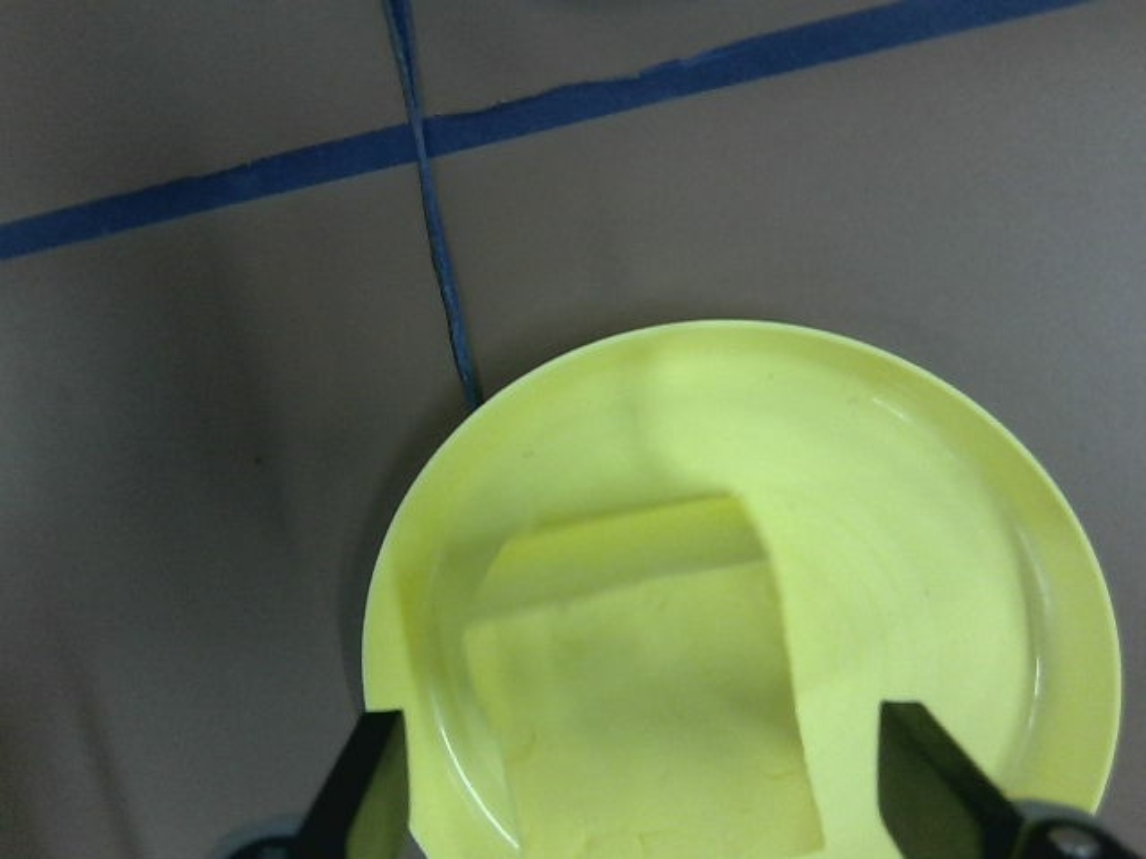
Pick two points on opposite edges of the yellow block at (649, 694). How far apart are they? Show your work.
Real size: about 6.5 cm
Edge pixels: (489, 723), (788, 670)
Size in the image = sqrt((788 - 489)^2 + (723 - 670)^2) = 304 px
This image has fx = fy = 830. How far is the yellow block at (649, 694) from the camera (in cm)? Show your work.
Distance from the camera = focal length * real size / size in the image = 830 * 6.5 / 304 = 17.7 cm
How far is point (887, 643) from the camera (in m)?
0.22
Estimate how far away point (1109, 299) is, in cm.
20.3
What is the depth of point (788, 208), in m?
0.21
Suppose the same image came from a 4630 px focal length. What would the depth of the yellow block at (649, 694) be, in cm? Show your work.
Distance from the camera = focal length * real size / size in the image = 4630 * 6.5 / 304 = 99.0 cm
